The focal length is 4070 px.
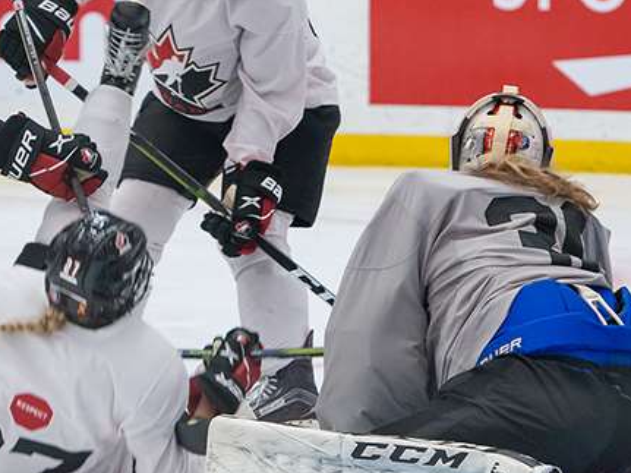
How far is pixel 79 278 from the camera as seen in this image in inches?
242

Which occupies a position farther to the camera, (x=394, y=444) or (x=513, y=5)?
(x=513, y=5)

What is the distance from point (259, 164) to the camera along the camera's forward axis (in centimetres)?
782

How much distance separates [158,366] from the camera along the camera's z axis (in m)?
6.40

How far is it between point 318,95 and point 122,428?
2019 mm

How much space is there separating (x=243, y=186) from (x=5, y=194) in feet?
21.7

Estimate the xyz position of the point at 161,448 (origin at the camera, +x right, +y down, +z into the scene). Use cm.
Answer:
(-24, 34, 648)

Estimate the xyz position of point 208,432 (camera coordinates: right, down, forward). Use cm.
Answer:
(-16, 30, 621)

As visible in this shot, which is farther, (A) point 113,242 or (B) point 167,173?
(B) point 167,173

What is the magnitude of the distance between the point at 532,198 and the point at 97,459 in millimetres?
808

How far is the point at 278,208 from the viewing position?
8.30m

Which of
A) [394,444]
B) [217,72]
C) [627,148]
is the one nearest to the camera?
[394,444]

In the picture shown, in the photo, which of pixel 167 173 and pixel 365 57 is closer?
pixel 167 173

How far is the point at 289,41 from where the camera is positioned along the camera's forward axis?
25.8ft

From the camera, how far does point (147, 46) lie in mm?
7328

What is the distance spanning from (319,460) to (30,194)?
848 cm

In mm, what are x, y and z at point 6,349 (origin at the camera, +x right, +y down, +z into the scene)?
(-482, 176, 6358)

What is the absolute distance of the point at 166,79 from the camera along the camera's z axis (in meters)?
8.17

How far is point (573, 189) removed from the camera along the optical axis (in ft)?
21.4

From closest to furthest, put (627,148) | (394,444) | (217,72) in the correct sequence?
(394,444) → (217,72) → (627,148)

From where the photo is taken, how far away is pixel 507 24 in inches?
606

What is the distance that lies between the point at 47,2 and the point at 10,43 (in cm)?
15

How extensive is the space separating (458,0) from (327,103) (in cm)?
713
